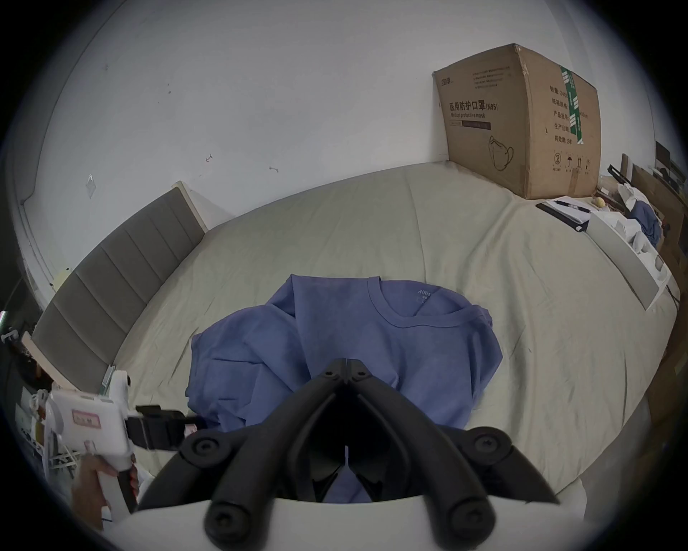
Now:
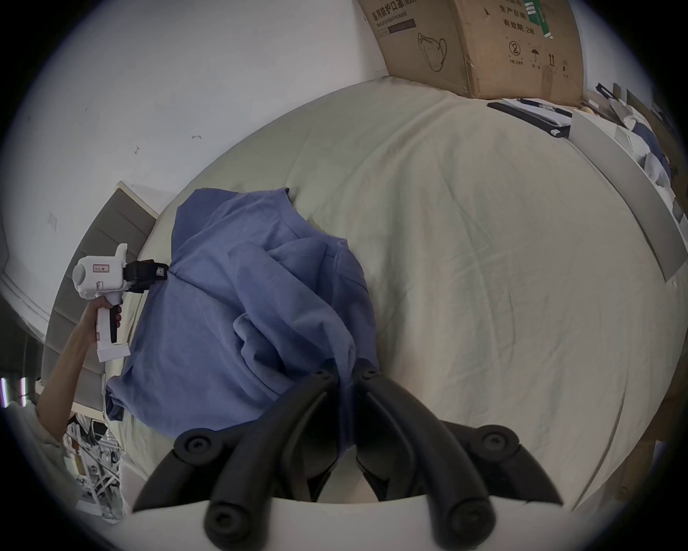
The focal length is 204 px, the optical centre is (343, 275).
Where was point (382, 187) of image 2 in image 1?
[499, 263]
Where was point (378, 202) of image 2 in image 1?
[501, 271]
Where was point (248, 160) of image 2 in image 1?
[349, 210]
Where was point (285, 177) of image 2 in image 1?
[415, 238]
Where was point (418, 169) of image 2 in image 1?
[514, 255]
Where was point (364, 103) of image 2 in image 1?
[448, 189]
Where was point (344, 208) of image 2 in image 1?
[483, 272]
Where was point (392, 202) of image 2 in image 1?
[508, 273]
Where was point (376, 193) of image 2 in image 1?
[497, 266]
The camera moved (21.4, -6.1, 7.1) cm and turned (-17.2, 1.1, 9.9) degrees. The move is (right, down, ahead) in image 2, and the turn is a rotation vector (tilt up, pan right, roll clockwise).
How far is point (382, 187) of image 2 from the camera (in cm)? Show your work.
In image 1: (499, 263)
Lens distortion: too large to triangulate
Depth by eye ≈ 20.0 cm
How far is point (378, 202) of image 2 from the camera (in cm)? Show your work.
In image 1: (501, 271)
Lens distortion: too large to triangulate
Depth by eye ≈ 19.1 cm
